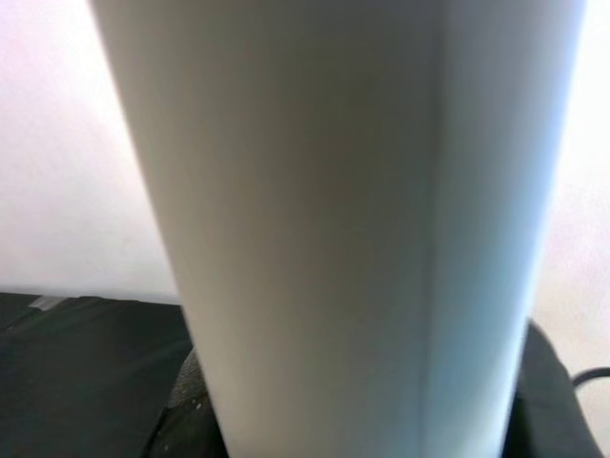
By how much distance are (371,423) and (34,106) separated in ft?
2.099

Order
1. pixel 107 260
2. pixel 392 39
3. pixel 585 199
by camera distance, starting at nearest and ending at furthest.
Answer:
pixel 392 39
pixel 585 199
pixel 107 260

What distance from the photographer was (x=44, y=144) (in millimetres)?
558

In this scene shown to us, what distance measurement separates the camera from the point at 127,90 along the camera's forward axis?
0.169 feet

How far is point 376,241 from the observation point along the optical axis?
51 mm

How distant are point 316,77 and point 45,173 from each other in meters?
0.671

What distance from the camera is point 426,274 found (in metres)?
0.053

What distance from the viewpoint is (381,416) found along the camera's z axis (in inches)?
2.37

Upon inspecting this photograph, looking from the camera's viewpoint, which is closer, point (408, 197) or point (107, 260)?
point (408, 197)

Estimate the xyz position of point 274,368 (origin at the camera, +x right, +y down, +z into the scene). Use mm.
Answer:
(-5, 21, 59)

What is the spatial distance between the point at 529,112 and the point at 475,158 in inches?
0.41

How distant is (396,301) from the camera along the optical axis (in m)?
0.054

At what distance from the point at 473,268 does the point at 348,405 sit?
28 mm

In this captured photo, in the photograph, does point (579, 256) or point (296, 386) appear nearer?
point (296, 386)

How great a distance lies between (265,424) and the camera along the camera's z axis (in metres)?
0.063

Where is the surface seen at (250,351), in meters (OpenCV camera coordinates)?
(-0.009, 0.018, 0.058)

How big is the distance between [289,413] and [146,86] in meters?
0.052

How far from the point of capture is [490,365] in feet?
0.202

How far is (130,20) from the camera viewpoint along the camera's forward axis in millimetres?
66

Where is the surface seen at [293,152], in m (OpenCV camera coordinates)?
(-0.002, -0.009, 0.048)

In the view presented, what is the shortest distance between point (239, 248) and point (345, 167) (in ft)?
0.059

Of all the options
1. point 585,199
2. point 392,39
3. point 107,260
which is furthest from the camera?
point 107,260

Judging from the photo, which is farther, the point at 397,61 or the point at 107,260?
the point at 107,260
